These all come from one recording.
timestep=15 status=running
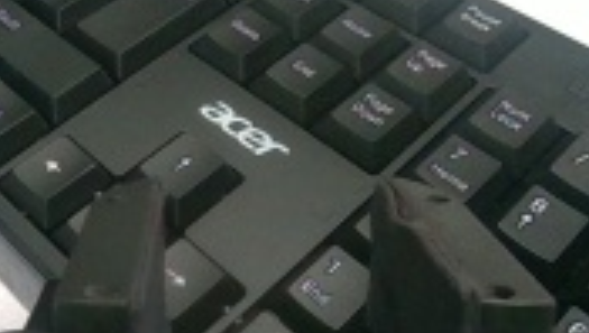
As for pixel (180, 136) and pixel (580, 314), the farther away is pixel (180, 136).
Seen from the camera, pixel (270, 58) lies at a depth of 18 cm.
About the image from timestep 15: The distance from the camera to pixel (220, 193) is 15 cm.
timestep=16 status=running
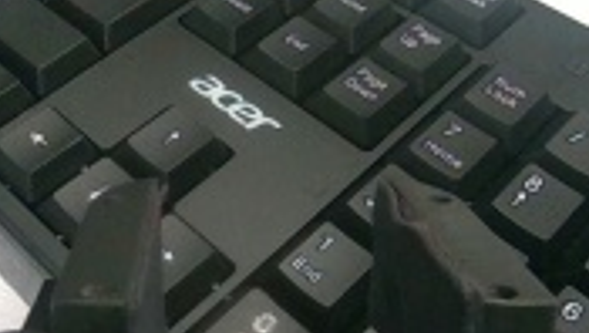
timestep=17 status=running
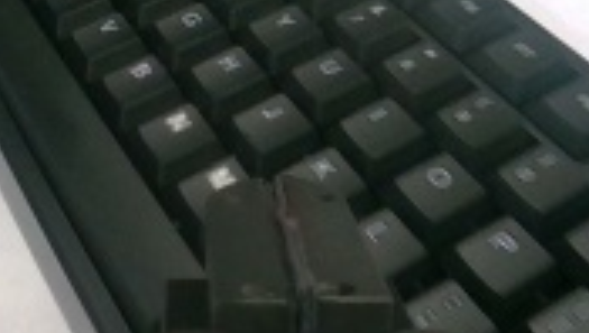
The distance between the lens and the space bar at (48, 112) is 17 cm.
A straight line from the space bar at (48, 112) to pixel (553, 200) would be 11 cm long.
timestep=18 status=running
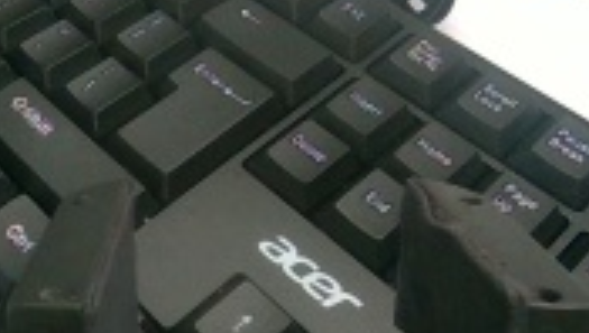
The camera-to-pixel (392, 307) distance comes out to 14 cm.
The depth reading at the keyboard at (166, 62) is 17 cm.
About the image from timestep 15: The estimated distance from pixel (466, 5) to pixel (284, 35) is 5 cm.
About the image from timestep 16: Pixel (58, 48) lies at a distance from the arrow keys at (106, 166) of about 4 cm.
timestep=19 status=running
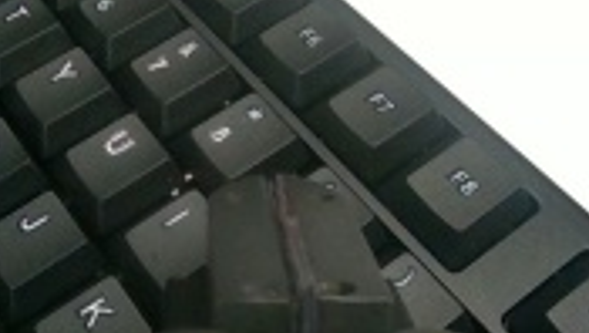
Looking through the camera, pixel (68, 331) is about 10 cm away.
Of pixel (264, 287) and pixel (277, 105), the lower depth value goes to pixel (264, 287).
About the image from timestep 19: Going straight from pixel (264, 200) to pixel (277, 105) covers 4 cm.
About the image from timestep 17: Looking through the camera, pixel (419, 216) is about 15 cm away.
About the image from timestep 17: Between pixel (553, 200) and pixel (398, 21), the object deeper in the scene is pixel (398, 21).
